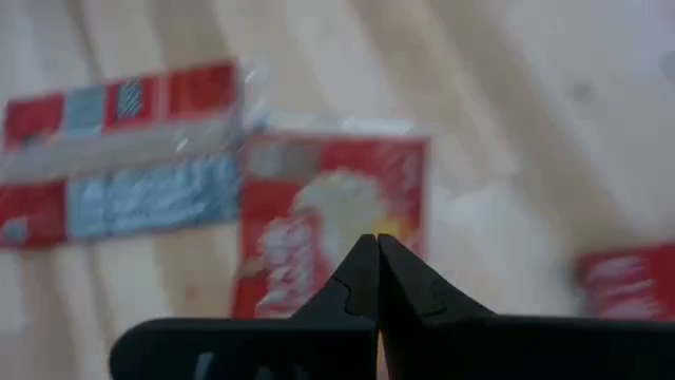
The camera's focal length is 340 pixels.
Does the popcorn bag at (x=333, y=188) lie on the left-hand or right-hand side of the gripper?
Left

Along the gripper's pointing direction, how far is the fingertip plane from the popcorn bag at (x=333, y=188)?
9.9 cm

